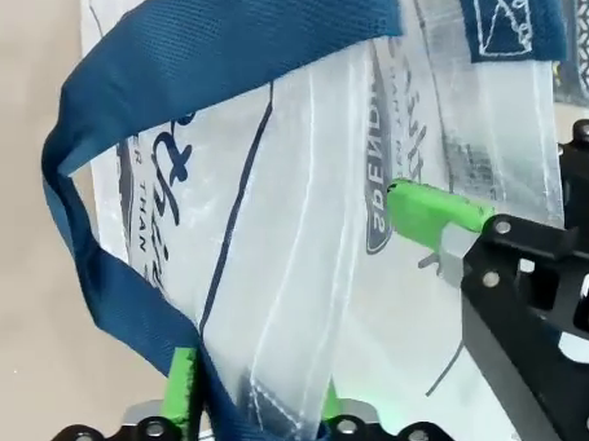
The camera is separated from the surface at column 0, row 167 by 28.4 centimeters.
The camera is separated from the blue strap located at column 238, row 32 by 9.3 centimeters.
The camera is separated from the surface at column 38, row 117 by 29.1 centimeters.
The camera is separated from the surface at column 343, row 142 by 8.8 centimeters.
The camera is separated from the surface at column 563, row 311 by 11.8 centimeters.
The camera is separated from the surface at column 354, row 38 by 7.7 centimeters.
